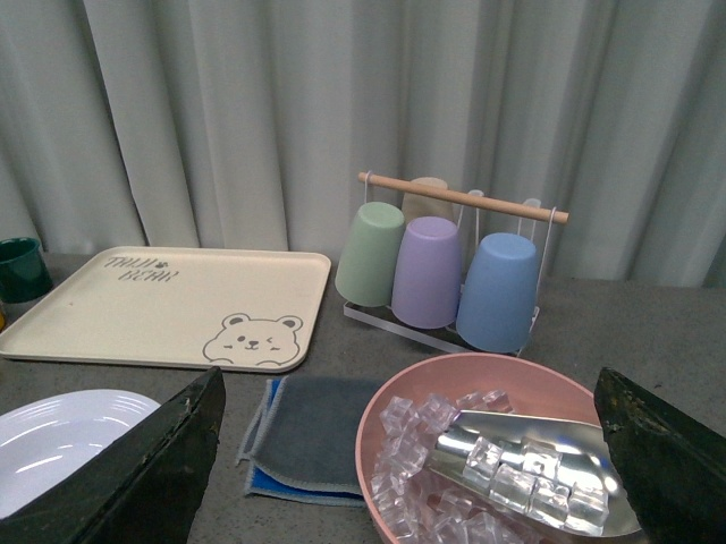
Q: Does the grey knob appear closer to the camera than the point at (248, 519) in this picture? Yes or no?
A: I don't see the grey knob anywhere in the frame.
